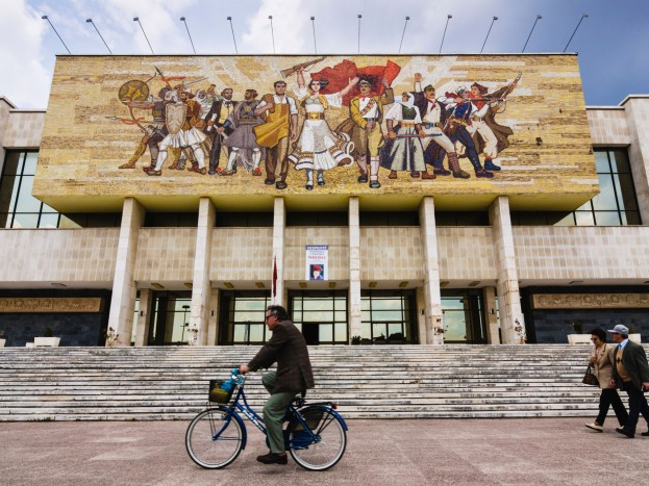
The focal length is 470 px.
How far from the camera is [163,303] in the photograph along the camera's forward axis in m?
28.9

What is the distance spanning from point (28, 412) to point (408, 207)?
21844 mm

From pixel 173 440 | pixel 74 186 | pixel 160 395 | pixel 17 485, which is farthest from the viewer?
pixel 74 186

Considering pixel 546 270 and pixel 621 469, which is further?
pixel 546 270

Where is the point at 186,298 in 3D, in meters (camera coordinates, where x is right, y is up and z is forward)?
(-8.57, -3.44, 29.12)

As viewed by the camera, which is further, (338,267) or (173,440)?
(338,267)

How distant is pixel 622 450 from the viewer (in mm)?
6209

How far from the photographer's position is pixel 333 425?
531 cm

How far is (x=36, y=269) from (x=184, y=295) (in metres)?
8.16

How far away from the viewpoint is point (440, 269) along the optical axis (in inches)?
1035

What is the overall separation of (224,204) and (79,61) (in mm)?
12125

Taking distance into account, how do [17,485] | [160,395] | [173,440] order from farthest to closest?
[160,395] → [173,440] → [17,485]

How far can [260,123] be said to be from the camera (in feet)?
86.7

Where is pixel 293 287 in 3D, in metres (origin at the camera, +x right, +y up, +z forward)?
(-1.89, -2.72, 28.36)

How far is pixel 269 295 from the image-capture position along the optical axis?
28903 millimetres

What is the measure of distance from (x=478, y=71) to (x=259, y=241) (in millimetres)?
16188

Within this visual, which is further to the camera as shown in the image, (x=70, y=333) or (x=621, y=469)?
(x=70, y=333)

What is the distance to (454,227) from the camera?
88.0ft

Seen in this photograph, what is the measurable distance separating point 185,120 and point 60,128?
7.03 meters

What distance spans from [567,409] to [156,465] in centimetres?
942

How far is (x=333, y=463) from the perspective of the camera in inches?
205

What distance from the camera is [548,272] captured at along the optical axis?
25.9 m

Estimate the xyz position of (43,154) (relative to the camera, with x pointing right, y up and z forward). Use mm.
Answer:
(-15557, 4897, 25804)
